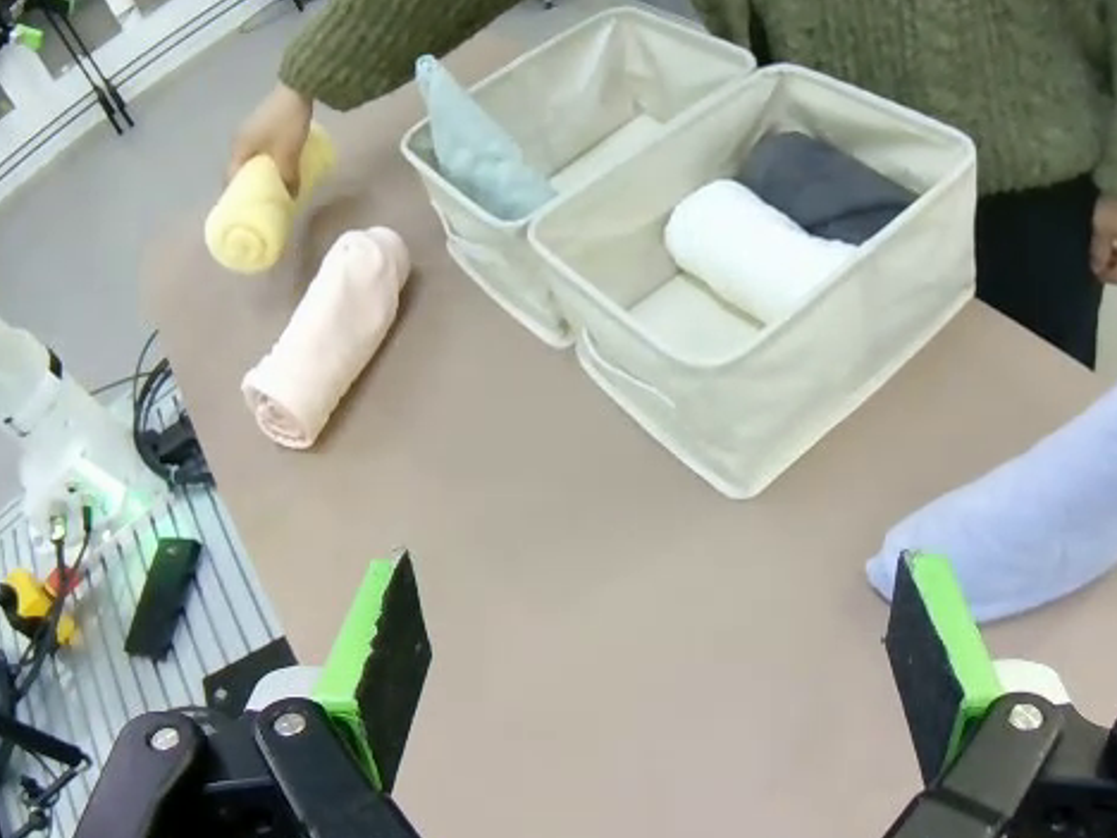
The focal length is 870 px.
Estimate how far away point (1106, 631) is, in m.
0.48
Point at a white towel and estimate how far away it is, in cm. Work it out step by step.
Position in the image: (745, 249)
Opposite edges: (726, 302), (776, 210)
Span in the image = sqrt((776 - 726)^2 + (302 - 210)^2) = 105 px
True span: about 8.5 cm
Distance from the camera = focal length * true span / span in the image = 870 * 8.5 / 105 = 70.4 cm
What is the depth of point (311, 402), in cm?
71.4
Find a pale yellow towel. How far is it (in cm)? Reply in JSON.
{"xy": [247, 225], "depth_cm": 80.2}
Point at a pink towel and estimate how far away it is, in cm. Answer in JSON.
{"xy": [342, 318], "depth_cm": 74.9}
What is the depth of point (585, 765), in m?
0.51
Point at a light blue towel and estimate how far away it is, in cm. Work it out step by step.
Position in the image: (480, 158)
Opposite edges: (441, 171), (495, 119)
Span in the image = sqrt((495 - 441)^2 + (171 - 119)^2) = 75 px
True span: about 6.7 cm
Distance from the camera = focal length * true span / span in the image = 870 * 6.7 / 75 = 77.7 cm
